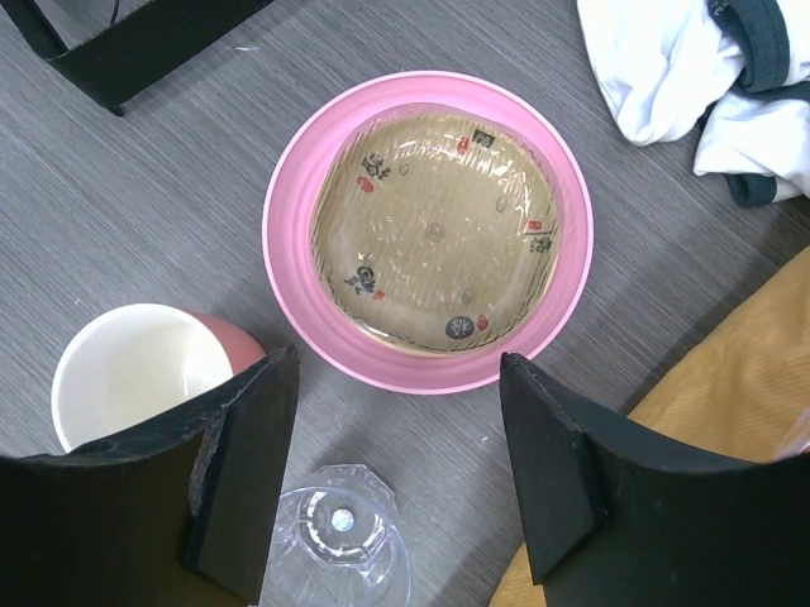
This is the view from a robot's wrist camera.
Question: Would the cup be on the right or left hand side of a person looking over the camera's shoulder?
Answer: left

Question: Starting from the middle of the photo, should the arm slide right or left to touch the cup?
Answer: left

